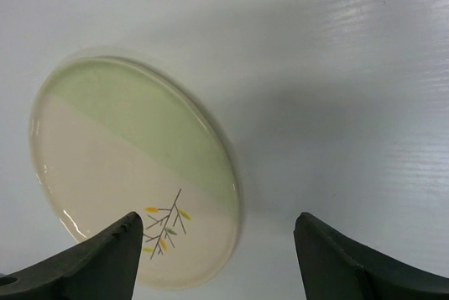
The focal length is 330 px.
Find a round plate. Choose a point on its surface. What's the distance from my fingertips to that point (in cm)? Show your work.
Where the fingertips would meet: pixel (217, 221), depth ≈ 14.9 cm
Round plate: pixel (130, 163), depth ≈ 27.1 cm
Ahead = object depth - fingertip depth = 27.1 - 14.9 = 12.2 cm
Right of the fingertips ≈ -7.3 cm
Down from the fingertips ≈ -2.8 cm
Straight-line distance = sqrt(ahead^2 + right^2 + down^2) = sqrt(12.2^2 + (-7.3)^2 + (-2.8)^2) = 14.5 cm
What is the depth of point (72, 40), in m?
0.246
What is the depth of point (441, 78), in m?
0.161
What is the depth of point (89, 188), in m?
0.308
